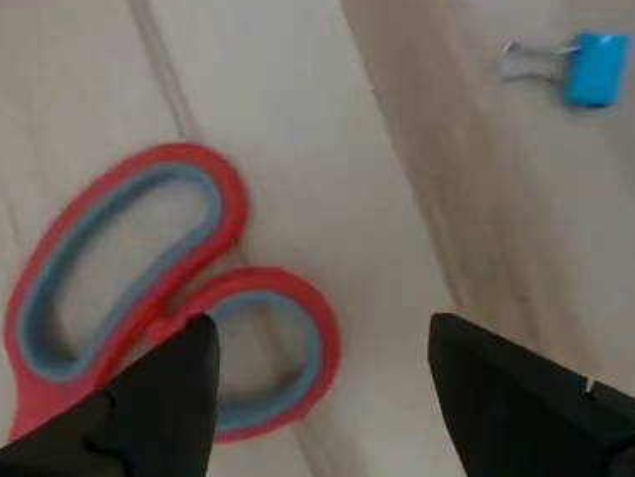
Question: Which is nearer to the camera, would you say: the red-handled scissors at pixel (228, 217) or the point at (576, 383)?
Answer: point at (576, 383)

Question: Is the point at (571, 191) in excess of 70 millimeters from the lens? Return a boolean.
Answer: True

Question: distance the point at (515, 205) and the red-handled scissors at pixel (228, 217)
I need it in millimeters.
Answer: 67

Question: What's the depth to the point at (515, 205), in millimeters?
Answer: 132

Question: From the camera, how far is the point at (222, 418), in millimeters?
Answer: 130

